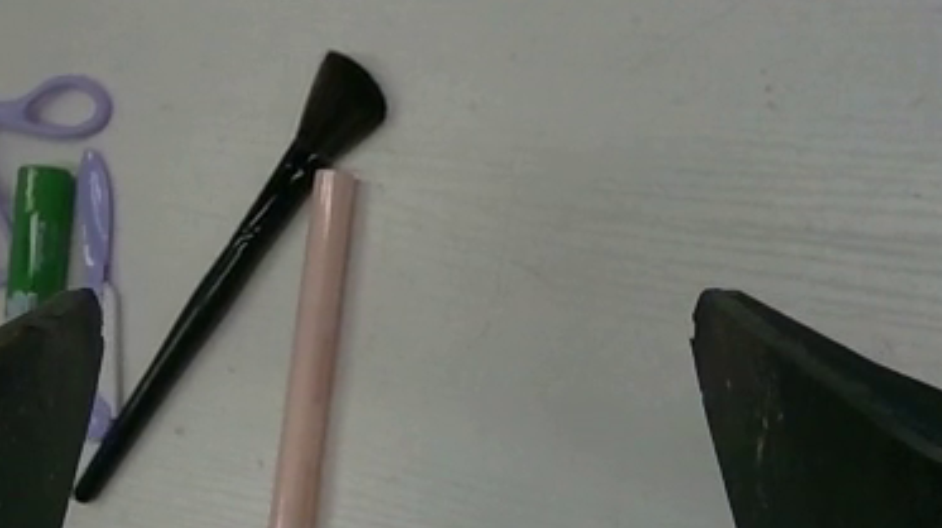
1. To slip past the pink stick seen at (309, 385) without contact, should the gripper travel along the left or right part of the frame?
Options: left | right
right
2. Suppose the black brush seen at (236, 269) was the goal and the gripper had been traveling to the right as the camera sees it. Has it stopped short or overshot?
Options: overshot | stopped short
overshot
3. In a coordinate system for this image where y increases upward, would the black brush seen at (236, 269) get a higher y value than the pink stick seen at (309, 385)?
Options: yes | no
yes
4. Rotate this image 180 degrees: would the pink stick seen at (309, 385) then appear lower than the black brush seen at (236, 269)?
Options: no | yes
no
